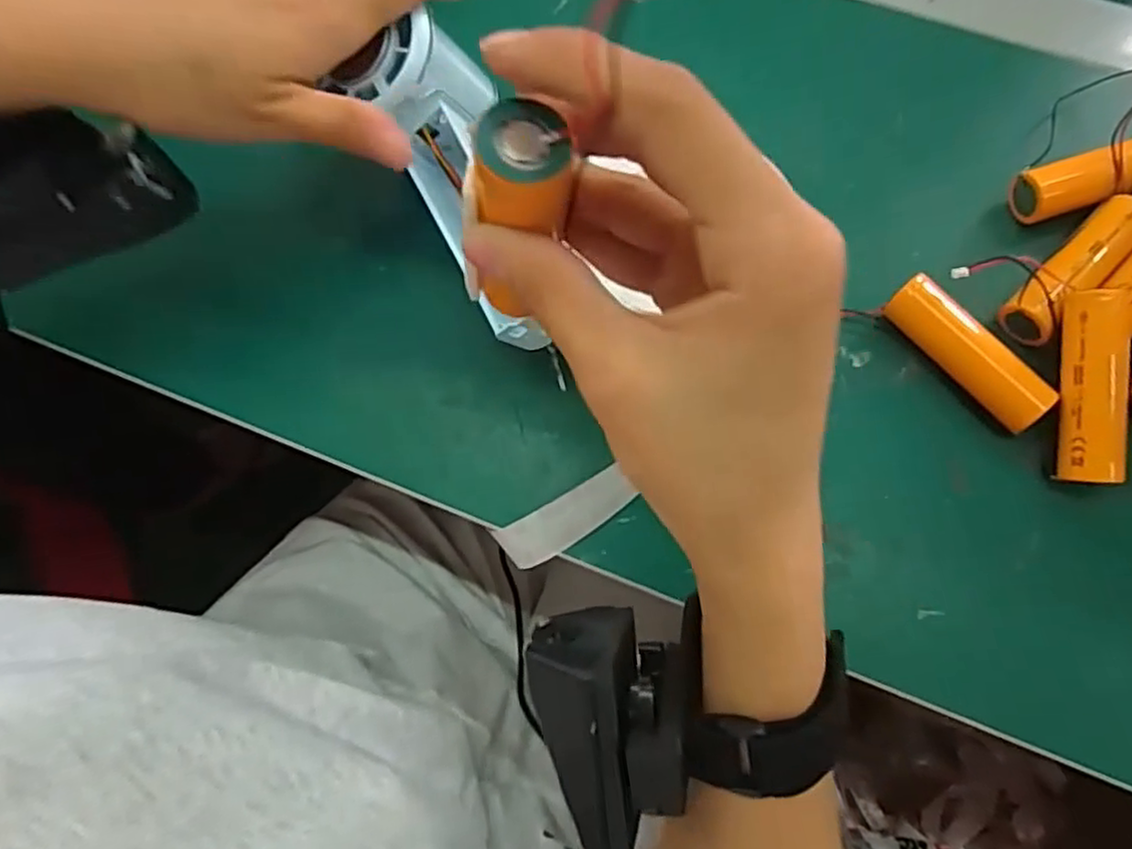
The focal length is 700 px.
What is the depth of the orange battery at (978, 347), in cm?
27.8
